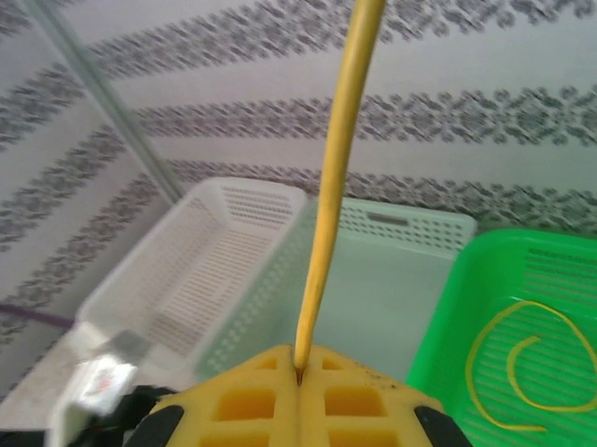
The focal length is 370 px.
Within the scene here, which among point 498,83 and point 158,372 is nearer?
point 498,83

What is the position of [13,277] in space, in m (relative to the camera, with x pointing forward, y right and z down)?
(0.679, -0.533, 0.093)

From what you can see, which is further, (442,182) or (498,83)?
(442,182)

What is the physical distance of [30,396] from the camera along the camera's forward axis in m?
0.626

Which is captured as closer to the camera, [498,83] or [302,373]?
[302,373]

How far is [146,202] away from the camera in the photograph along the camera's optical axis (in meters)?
0.884

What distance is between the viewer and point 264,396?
0.233ft

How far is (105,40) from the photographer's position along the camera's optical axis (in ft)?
2.123

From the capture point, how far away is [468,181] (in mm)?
495

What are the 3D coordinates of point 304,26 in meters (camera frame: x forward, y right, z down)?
(0.447, 0.007, -0.247)

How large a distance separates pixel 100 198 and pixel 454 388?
0.756 m

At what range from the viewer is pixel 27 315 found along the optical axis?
0.701 m

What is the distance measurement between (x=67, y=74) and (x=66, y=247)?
0.342 meters

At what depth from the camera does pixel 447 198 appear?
0.536m

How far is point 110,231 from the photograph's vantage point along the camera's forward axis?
2.691 ft

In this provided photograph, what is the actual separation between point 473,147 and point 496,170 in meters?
0.044

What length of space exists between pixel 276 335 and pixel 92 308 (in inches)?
11.74

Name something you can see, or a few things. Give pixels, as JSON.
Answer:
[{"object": "yellow cable", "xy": [336, 168]}]
